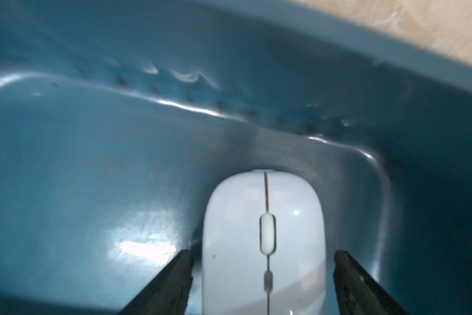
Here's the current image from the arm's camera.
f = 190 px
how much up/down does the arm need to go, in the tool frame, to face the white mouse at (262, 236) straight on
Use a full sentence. To line the gripper up with the white mouse at (262, 236) in its own frame, it must move 0.027 m up.
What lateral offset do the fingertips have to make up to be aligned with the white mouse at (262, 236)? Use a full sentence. The lateral move that lines the hand up with the white mouse at (262, 236) is 0.001 m to the left.
